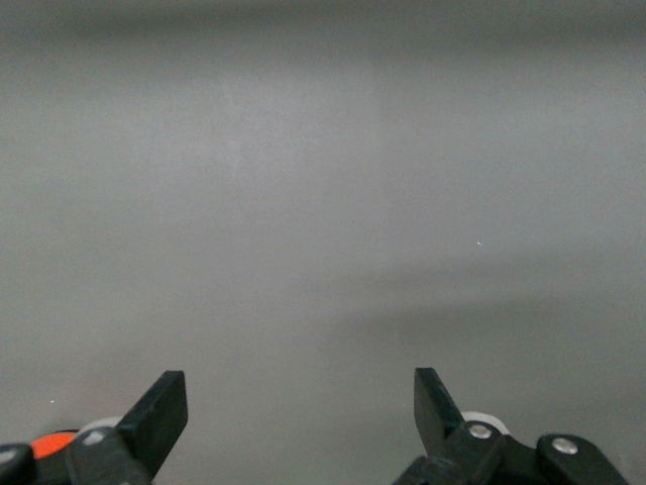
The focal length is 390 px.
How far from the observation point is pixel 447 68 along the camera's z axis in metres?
0.545

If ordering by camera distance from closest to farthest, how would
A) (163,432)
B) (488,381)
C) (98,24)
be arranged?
(163,432)
(98,24)
(488,381)

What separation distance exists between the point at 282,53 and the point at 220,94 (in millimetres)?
104

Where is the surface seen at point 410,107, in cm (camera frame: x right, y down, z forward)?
(12.0, -19.8, 55.4)

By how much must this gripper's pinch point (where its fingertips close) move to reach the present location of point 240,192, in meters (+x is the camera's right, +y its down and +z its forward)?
(-0.115, -0.142, 0.411)

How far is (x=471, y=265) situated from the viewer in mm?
590

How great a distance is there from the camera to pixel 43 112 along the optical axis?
560mm

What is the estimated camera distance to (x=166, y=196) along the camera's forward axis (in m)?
0.578

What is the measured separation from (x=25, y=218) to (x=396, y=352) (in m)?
0.601

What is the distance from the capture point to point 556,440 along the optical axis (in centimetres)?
9.8

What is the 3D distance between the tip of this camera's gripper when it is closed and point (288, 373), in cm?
47.9

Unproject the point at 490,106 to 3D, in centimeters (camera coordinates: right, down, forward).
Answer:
(23.3, -19.9, 55.3)

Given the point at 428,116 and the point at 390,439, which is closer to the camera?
the point at 428,116

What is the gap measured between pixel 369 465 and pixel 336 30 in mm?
672

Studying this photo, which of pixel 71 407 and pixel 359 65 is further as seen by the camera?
pixel 71 407

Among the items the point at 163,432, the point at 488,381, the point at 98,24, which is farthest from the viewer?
the point at 488,381

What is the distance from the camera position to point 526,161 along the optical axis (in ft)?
1.852

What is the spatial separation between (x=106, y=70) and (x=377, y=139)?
0.397 meters

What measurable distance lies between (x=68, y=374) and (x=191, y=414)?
0.208 metres

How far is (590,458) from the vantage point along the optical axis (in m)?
0.093

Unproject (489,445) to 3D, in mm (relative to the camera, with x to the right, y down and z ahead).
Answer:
(42, 51, 99)

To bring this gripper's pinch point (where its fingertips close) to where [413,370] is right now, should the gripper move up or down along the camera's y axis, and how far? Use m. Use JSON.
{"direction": "down", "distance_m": 0.133}

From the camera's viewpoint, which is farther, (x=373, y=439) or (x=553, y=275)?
(x=373, y=439)

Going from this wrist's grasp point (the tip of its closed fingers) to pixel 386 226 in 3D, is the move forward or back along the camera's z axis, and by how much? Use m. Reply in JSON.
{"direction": "forward", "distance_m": 0.417}

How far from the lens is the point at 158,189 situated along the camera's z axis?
1.890 ft

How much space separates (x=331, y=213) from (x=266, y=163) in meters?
0.119

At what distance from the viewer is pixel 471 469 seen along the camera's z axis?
90 mm
